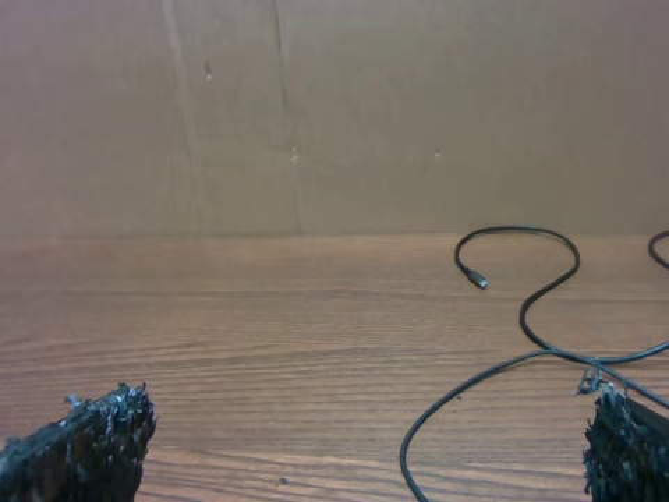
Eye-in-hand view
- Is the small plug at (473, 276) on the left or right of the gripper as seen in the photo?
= right
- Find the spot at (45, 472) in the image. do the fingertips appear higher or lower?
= higher
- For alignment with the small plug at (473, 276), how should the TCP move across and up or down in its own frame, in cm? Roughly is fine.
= 11 right and 17 down
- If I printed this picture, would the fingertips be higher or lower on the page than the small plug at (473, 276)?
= lower
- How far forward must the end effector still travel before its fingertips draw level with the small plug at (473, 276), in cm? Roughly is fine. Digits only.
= 38
